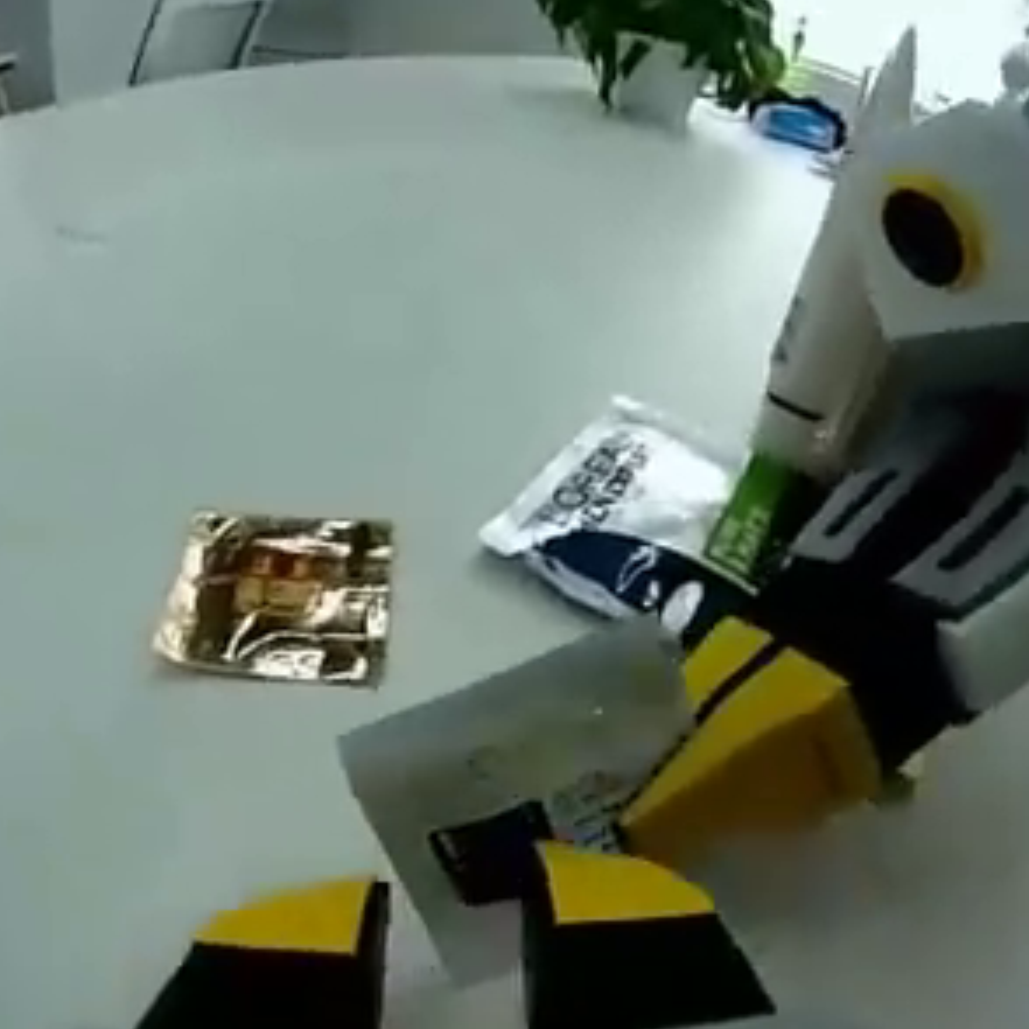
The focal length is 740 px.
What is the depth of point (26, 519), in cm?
22.4
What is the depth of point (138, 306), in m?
0.342
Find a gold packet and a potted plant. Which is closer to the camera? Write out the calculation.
Gold packet: at (278, 596), depth ~ 21.1 cm
Potted plant: at (666, 19), depth ~ 78.3 cm
Compare the depths: 21.1 < 78.3
Closer: gold packet
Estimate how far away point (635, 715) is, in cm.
12.9
